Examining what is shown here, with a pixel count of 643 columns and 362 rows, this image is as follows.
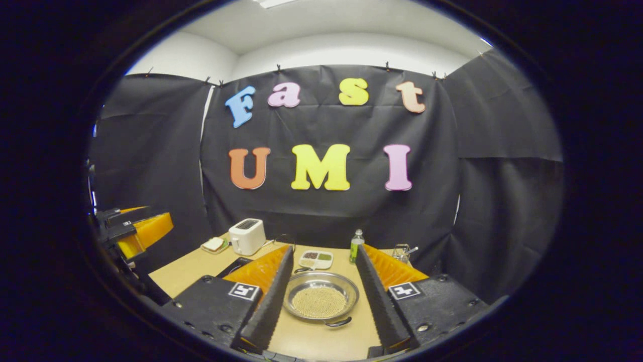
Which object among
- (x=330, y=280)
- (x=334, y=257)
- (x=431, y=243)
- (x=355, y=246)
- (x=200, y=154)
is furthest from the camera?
(x=200, y=154)

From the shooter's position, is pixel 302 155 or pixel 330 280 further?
pixel 302 155

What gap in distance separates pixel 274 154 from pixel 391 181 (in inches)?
29.29

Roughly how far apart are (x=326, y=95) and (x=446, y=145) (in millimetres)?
889

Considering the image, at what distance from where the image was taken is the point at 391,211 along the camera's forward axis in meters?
0.887

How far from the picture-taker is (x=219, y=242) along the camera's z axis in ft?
2.223

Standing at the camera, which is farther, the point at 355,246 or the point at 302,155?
the point at 302,155

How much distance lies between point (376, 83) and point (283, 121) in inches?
28.63

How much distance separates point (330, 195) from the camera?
3.081 ft

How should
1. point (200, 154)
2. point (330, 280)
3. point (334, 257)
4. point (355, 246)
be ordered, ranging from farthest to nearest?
point (200, 154) > point (334, 257) > point (355, 246) > point (330, 280)

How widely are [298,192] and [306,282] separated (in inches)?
22.96

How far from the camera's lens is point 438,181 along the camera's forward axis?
2.683ft

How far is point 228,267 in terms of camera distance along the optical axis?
1.610ft

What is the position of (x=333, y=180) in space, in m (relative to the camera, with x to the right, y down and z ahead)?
(0.060, -0.033, 0.942)

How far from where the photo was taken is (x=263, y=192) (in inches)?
38.11

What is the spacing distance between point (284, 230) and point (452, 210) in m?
1.116

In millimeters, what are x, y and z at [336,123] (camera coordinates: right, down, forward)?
(86, -440, 938)

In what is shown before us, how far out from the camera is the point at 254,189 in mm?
971

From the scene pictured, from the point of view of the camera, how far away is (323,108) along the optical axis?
941 millimetres

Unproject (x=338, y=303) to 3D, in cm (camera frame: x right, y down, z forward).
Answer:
(5.5, 47.1, 41.3)

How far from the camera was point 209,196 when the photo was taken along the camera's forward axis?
996 millimetres

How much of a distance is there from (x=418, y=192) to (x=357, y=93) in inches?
32.82

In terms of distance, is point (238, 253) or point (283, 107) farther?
point (283, 107)
